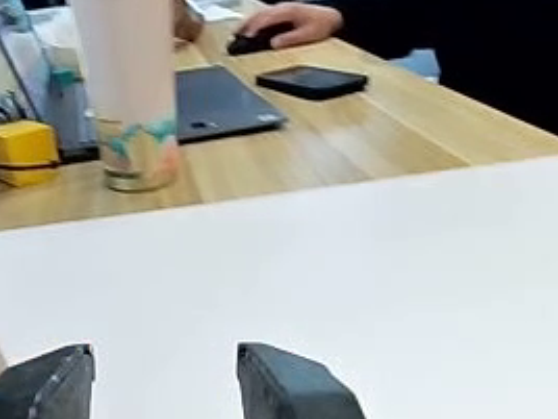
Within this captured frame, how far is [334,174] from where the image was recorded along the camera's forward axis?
53.4 centimetres

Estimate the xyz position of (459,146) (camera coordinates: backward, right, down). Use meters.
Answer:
(-0.614, 0.151, -0.048)

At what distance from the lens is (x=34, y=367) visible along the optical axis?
7.7 cm

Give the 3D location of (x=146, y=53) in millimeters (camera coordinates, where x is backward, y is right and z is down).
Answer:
(-507, -102, -117)

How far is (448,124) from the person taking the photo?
2.364 ft

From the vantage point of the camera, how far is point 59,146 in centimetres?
59.6

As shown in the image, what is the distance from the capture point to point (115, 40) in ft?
1.599

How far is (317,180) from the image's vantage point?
0.520 meters

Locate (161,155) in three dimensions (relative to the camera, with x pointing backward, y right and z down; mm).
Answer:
(-533, -97, -45)

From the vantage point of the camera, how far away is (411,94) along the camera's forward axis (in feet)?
2.853

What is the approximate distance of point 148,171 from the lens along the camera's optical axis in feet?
1.731

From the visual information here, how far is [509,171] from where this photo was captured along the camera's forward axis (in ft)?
1.702
